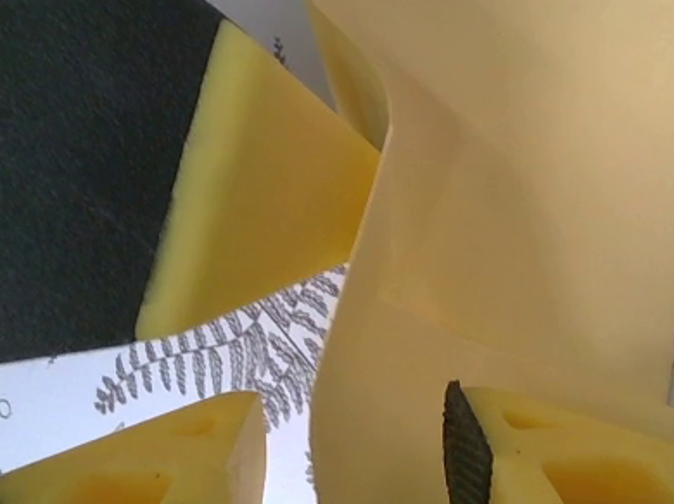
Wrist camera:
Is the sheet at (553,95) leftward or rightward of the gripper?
right
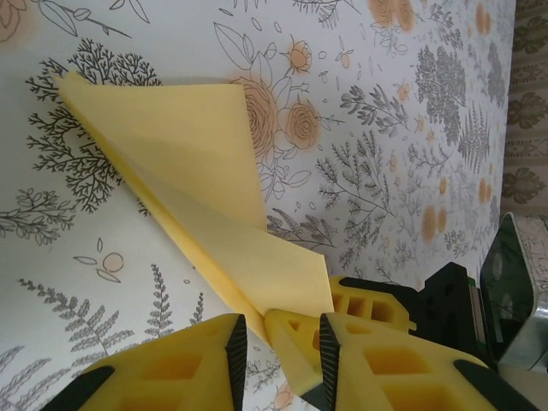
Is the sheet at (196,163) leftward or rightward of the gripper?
left
